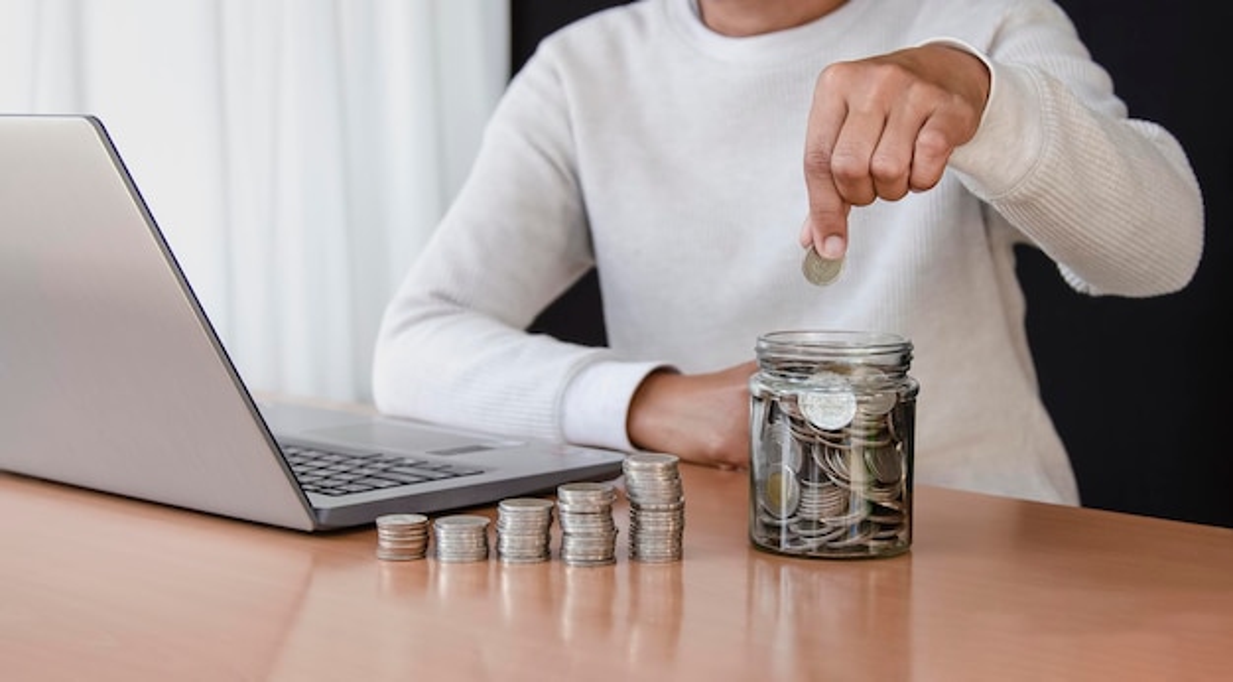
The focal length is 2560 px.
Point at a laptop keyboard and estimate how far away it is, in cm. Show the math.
Location: (363, 470)
Endpoints: (288, 464), (483, 472)
Apparent size = √((483 - 288)² + (472 - 464)²) = 195 px
Physical size ≈ 9.5 cm
Depth = focal length · physical size / apparent size = 2560 · 9.5 / 195 = 124.7 cm
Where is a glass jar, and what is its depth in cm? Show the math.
Location: (832, 444)
Endpoints: (830, 556), (834, 332)
Apparent size = √((834 - 830)² + (556 - 332)²) = 224 px
Physical size ≈ 9.6 cm
Depth = focal length · physical size / apparent size = 2560 · 9.6 / 224 = 109.7 cm
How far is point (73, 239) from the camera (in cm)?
111.0
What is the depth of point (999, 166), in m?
1.263
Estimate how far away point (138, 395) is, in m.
1.141
